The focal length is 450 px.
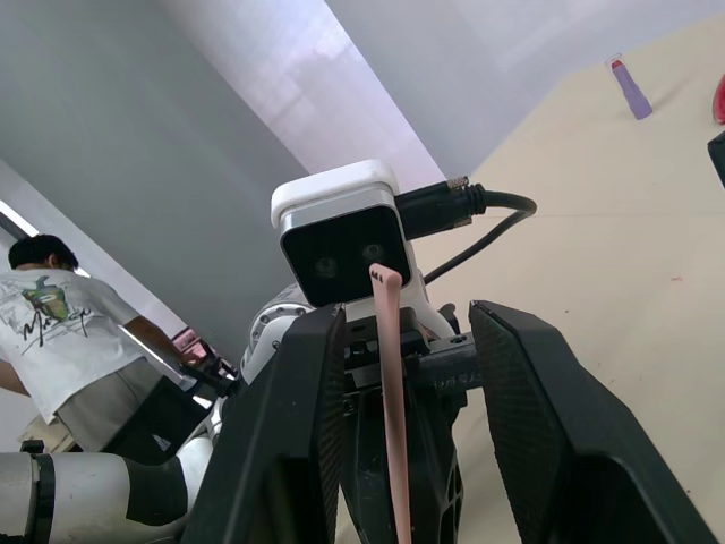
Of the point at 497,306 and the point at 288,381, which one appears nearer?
the point at 288,381

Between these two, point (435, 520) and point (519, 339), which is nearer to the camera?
point (519, 339)

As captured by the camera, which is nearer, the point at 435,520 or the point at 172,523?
the point at 435,520

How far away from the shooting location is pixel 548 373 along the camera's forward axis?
66 millimetres

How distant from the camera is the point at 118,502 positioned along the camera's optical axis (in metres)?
0.31

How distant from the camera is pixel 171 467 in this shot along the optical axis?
0.36 m

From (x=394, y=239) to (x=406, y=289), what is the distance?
0.088 feet

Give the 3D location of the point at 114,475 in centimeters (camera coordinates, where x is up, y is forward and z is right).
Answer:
(-14.8, 32.4, -17.8)

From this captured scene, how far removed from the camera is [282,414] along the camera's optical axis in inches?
2.40

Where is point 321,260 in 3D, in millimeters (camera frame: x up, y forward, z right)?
(4, 158, -14)

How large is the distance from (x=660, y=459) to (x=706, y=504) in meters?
0.20

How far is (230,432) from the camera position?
6.2cm

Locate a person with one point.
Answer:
[58, 329]

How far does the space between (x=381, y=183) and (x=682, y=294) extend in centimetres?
25.8

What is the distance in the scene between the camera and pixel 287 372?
0.07 m

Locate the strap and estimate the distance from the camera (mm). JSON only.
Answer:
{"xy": [391, 398], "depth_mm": 106}

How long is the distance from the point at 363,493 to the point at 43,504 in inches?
10.80

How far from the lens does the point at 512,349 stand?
7.4cm

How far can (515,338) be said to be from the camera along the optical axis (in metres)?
0.07
